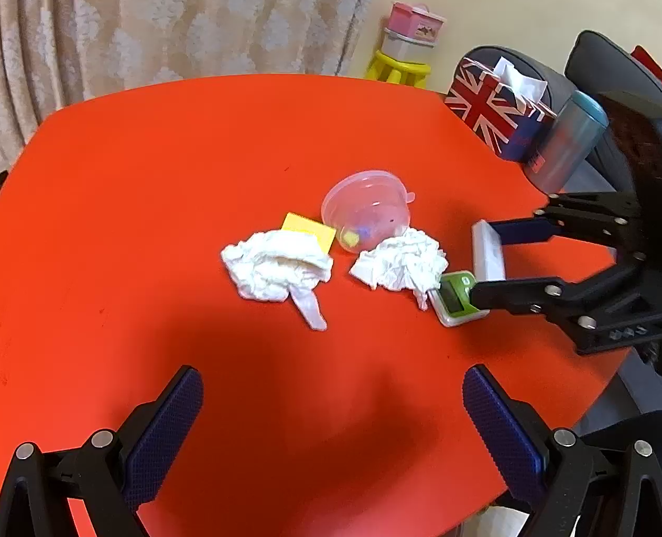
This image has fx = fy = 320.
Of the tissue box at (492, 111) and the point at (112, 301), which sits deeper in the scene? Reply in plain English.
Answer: The tissue box at (492, 111), I'd say.
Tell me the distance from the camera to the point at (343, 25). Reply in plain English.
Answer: 102.6cm, roughly.
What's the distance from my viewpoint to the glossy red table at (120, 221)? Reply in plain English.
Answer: Maybe 20.2cm.
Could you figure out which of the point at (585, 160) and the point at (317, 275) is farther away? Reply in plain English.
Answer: Probably the point at (585, 160).
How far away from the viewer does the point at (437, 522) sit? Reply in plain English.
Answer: About 12.9cm from the camera.
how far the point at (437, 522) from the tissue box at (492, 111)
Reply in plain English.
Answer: About 48.3cm apart.
